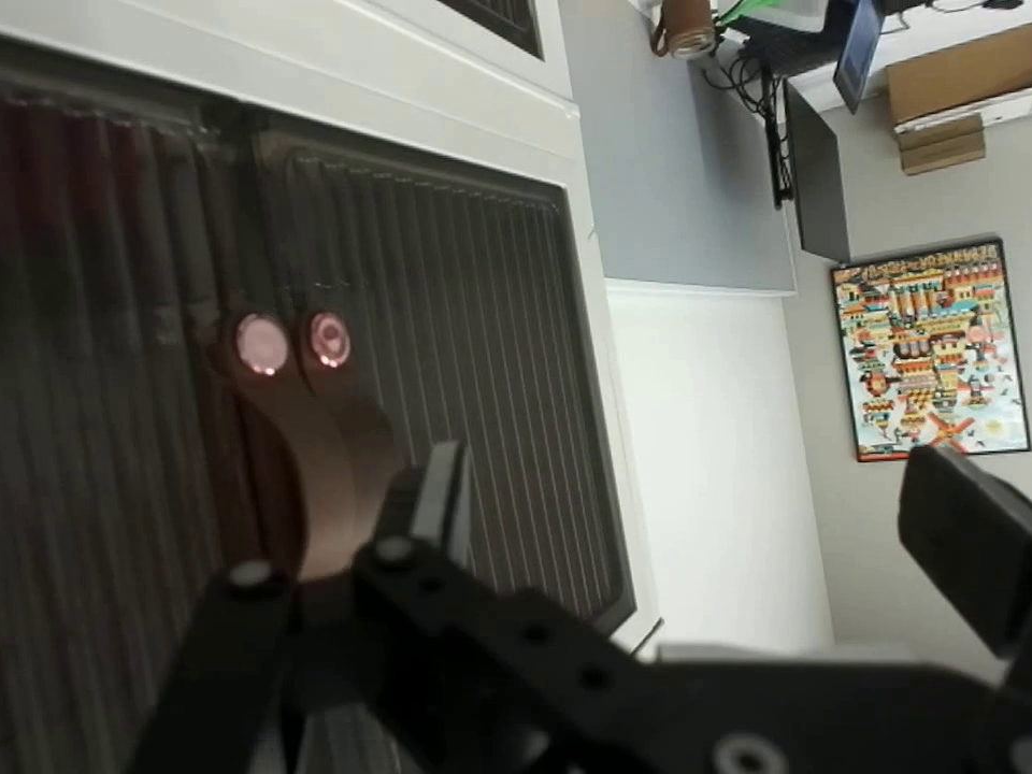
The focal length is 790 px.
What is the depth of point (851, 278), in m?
2.50
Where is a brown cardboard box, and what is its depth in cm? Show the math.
Location: (1001, 62)
Endpoints: (965, 45), (980, 99)
Apparent span = √((980 − 965)² + (99 − 45)²) = 56 px
Physical span ≈ 15.2 cm
Distance = focal length × physical span ÷ apparent span = 790 × 15.2 ÷ 56 = 214.4 cm
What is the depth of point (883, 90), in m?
2.34
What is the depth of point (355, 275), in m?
0.25
